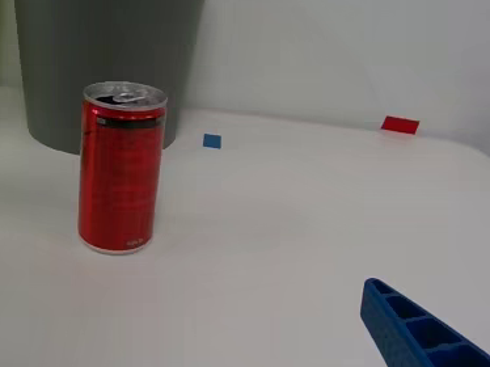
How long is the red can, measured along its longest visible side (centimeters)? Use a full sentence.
Tip to tip, the red can measures about 11.2 centimeters.

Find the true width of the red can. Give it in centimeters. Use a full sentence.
A gripper closing on the red can needs an opening of about 5.0 centimeters.

